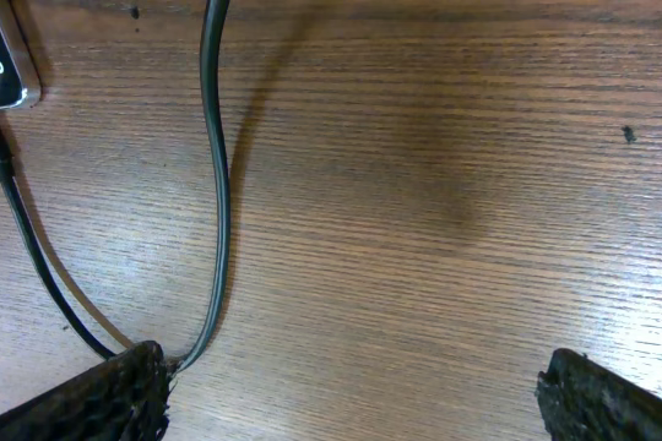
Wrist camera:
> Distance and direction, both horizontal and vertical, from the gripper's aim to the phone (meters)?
left by 0.132 and up by 0.058
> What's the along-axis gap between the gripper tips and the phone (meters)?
0.082
